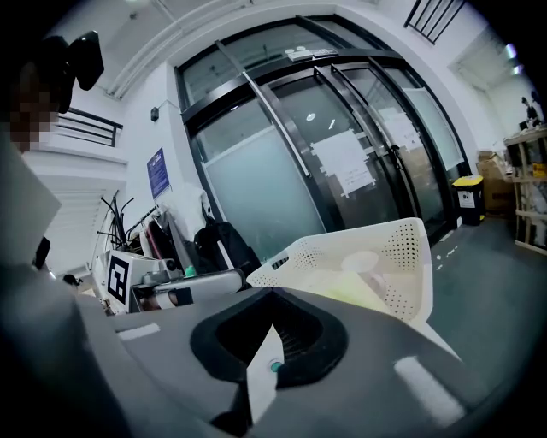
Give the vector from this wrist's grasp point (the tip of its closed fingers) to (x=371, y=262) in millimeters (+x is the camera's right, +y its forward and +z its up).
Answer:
(207, 116, -31)

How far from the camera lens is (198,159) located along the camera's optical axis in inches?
49.86

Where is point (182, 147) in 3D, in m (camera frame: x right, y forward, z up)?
(-0.938, 1.069, 0.758)

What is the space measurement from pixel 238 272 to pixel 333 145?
1.354 metres

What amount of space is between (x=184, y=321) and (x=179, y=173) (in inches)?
50.75

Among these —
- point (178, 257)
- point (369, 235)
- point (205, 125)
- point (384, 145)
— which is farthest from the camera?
point (205, 125)

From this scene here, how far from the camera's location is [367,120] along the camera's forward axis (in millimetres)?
949

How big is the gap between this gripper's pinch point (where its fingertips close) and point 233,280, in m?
0.052

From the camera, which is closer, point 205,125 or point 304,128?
point 304,128

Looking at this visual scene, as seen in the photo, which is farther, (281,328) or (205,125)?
(205,125)

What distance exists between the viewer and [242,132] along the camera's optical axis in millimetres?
1245

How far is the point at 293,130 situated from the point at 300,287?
126.0 centimetres

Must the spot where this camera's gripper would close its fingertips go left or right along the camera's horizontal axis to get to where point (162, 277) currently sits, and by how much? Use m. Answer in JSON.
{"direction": "left", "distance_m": 0.144}

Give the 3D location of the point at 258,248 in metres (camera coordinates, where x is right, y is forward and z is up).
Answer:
(-0.153, 1.294, -0.278)

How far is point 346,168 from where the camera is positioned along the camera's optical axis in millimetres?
1067

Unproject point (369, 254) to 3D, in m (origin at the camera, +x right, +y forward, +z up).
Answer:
(0.215, 0.247, -0.075)

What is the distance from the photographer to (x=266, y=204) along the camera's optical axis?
124.5 centimetres

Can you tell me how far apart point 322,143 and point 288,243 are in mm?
1019

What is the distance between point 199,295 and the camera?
120 millimetres

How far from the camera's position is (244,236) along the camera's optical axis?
4.283 ft

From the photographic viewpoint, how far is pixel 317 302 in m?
0.075

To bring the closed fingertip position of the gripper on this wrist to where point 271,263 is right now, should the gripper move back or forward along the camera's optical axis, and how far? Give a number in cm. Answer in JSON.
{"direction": "forward", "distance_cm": 28.3}

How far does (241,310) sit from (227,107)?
192.1 cm

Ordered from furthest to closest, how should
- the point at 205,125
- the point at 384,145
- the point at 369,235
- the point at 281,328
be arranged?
the point at 205,125, the point at 384,145, the point at 369,235, the point at 281,328

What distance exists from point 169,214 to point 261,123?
1254 mm

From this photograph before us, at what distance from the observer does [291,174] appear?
1187mm

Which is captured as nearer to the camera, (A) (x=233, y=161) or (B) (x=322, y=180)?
(B) (x=322, y=180)
